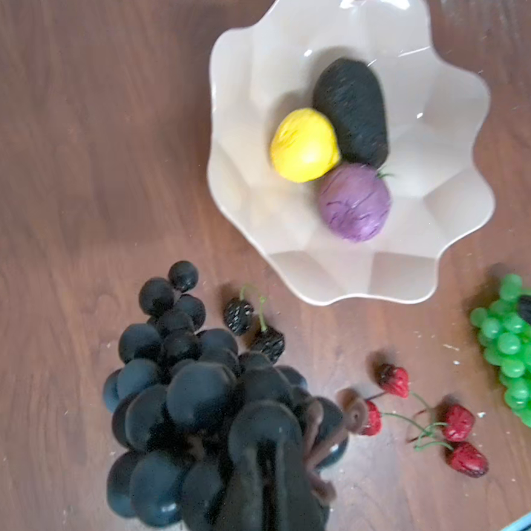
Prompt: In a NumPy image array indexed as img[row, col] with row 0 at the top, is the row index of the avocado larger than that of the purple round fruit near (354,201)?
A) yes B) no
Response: B) no

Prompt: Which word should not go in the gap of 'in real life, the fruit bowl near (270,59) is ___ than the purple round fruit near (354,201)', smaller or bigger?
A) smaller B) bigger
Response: A) smaller

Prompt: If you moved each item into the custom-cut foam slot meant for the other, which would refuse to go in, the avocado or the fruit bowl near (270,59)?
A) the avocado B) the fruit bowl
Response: B) the fruit bowl

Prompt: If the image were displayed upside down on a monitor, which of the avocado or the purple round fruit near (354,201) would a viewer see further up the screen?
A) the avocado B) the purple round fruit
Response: B) the purple round fruit

